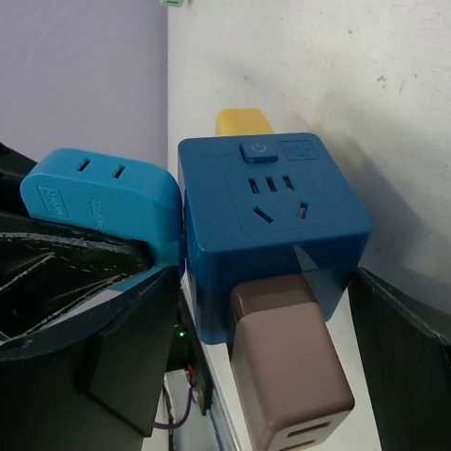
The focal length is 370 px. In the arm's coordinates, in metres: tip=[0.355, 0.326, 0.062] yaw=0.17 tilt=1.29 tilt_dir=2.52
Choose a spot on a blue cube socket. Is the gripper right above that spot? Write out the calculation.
Blue cube socket: pixel (272, 210)
Going straight down, the gripper lands at: (365, 265)
Gap right in the picture ≈ 0.025 m (measured in the arm's xy plane; from this camera angle, the point appears left of the landing spot)
Gap up in the picture ≈ 0.027 m
Picture right, in the arm's axes = (cos(yaw), sin(yaw)) = (cos(0.17), sin(0.17)) = (0.986, 0.169)
Picture up, in the arm's axes = (-sin(yaw), cos(yaw)) = (-0.169, 0.986)
Move = gap right * picture right + gap up * picture up = 0.025 * (0.986, 0.169) + 0.027 * (-0.169, 0.986) = (0.020, 0.031) m
Target = tip + move = (0.355, 0.326) + (0.020, 0.031) = (0.375, 0.357) m
Length of the move = sqrt(0.020^2 + 0.031^2) = 0.037 m
Lined up (within 0.02 m)? 0.037 >= 0.02, so no
